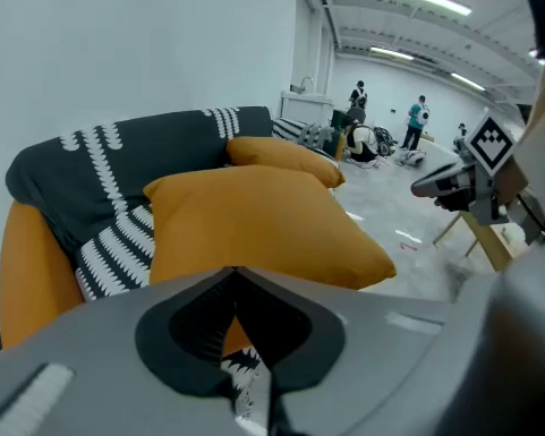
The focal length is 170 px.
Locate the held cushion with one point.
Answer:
(264,229)

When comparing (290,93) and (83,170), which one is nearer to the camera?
(83,170)

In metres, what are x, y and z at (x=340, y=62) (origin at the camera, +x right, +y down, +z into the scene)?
(2.290, -4.509, 3.904)

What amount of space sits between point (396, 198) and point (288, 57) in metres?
1.85

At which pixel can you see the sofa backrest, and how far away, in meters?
[129, 165], 0.423 meters

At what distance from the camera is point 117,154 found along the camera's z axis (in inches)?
14.81

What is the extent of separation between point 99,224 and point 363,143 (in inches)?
106.23

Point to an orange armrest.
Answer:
[32,263]

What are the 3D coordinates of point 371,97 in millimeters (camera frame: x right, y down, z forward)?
(3102, -3401, 4176)

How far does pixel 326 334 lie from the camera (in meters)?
0.06

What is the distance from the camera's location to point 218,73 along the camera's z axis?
2.228ft

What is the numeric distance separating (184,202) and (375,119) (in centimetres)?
611.2

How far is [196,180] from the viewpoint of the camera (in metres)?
0.31

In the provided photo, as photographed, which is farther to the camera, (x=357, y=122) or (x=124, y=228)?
(x=357, y=122)

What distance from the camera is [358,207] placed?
4.757 feet

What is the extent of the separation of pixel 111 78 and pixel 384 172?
302.7 cm

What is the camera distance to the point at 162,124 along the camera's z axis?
1.636 ft

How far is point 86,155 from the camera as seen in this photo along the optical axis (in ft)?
0.96

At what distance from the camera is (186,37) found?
0.43 metres

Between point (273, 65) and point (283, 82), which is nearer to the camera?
point (273, 65)
